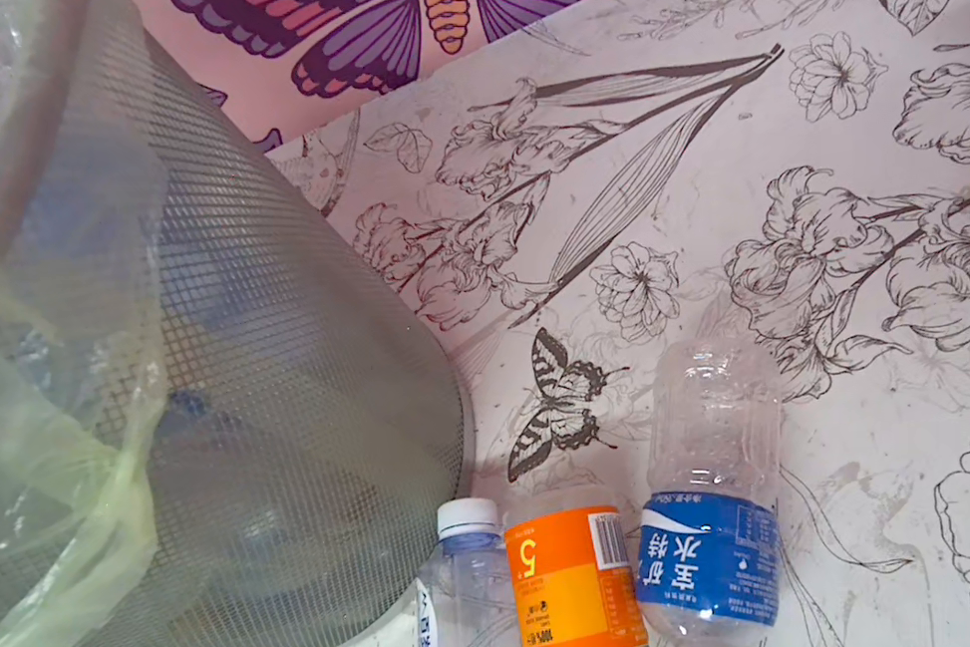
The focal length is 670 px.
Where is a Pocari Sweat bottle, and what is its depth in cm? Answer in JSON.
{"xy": [708, 541], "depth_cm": 28.9}
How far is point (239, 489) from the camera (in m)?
0.25
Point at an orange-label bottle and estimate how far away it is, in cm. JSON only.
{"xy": [581, 624], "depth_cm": 29.9}
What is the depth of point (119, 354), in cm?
17.5
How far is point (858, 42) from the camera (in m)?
0.43
